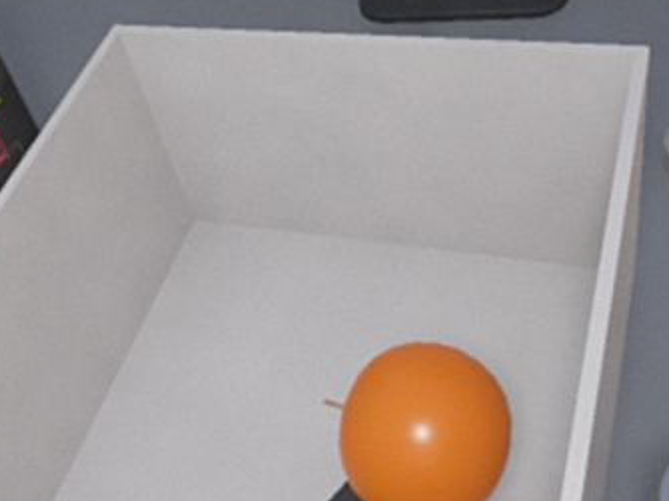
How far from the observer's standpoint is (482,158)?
1.865 feet

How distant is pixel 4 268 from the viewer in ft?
1.641

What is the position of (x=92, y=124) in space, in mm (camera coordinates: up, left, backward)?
(72, 139, -560)

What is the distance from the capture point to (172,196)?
2.173 ft

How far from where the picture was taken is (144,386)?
0.613 metres

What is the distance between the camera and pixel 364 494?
0.450 meters

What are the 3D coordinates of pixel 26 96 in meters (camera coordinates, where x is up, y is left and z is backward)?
(0.132, 0.265, -0.836)

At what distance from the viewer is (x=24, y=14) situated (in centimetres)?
92.2

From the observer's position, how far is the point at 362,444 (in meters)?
0.440

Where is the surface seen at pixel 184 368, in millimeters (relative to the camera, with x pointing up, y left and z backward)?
(-73, 93, -616)

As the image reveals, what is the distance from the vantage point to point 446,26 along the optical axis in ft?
2.617

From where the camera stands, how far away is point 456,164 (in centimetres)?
57.8
